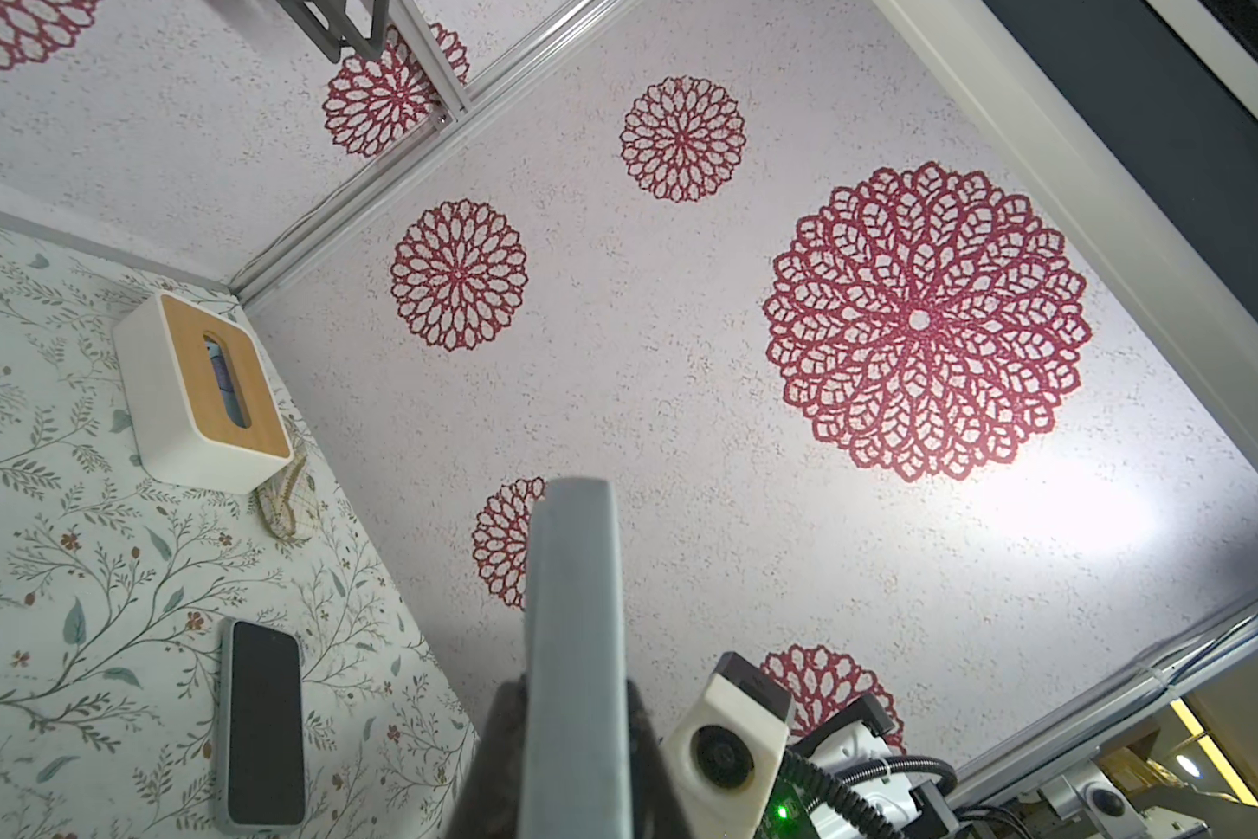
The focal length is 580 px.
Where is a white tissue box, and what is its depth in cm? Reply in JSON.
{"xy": [203, 396], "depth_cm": 54.7}
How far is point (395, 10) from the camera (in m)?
0.63
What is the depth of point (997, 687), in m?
0.72
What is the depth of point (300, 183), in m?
0.80
